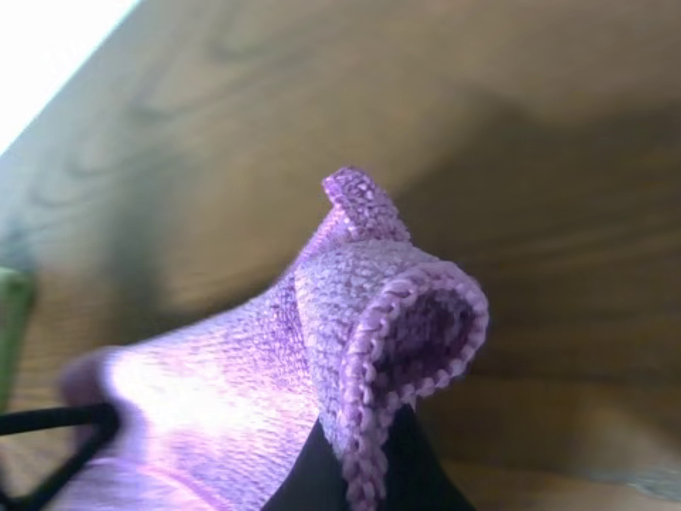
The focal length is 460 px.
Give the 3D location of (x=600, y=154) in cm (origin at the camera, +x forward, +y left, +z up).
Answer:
(12.3, -7.2, 2.8)

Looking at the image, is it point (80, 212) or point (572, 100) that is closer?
point (572, 100)

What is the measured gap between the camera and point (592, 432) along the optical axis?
11.5cm

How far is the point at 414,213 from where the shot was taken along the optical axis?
16.1cm

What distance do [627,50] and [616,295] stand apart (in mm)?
68

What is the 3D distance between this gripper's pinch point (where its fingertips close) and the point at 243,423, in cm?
11.1

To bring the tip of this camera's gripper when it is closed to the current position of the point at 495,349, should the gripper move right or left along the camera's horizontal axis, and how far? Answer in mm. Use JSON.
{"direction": "right", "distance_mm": 42}

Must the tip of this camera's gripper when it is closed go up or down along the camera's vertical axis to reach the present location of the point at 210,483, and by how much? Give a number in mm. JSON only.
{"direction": "down", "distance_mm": 66}

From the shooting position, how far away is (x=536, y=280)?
0.13 m

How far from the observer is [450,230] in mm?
150

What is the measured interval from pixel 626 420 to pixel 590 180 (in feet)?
0.21

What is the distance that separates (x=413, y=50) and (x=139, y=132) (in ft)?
0.72

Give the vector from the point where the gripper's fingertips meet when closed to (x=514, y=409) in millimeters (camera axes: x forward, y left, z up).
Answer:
(34, -46, -9)

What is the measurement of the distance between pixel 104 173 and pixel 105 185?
0.01m

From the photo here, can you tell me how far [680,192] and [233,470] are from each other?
0.19m

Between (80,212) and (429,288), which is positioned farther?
(80,212)

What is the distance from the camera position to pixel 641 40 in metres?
0.12

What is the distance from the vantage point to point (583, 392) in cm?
11.8

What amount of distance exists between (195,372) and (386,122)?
0.14 m

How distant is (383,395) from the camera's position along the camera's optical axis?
0.261 feet

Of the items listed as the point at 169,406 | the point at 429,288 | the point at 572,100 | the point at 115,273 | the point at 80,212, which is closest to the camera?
the point at 429,288

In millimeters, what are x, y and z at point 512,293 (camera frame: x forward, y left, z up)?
(134, -51, -11)

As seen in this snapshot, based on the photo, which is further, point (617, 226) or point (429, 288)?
point (617, 226)

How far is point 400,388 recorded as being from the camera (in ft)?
0.28

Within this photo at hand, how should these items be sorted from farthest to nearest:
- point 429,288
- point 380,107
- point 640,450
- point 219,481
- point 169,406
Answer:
point 169,406 → point 219,481 → point 380,107 → point 640,450 → point 429,288

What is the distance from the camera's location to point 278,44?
0.23m

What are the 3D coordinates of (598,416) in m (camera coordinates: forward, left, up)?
(0.115, -0.066, -0.041)
